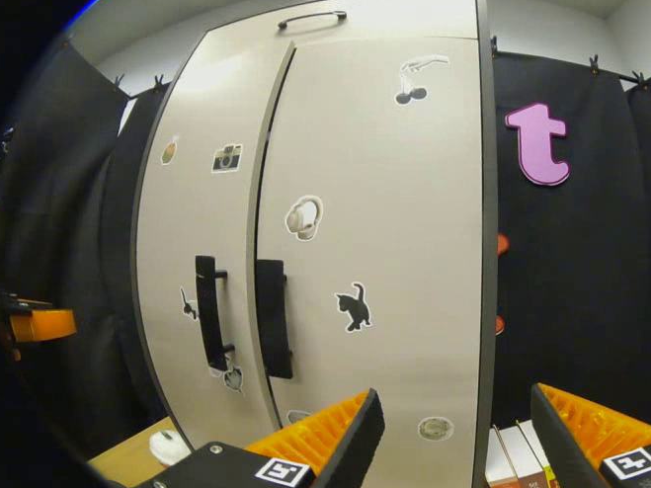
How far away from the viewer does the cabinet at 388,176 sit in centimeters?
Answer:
46.2 cm.
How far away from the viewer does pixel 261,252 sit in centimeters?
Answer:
50.7 cm.
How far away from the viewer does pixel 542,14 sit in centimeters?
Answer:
116.2 cm.
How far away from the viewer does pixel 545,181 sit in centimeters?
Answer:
97.6 cm.
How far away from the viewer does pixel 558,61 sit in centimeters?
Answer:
102.5 cm.
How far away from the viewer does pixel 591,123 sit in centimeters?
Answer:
93.3 cm.
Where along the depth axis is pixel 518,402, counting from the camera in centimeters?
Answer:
87.2 cm.
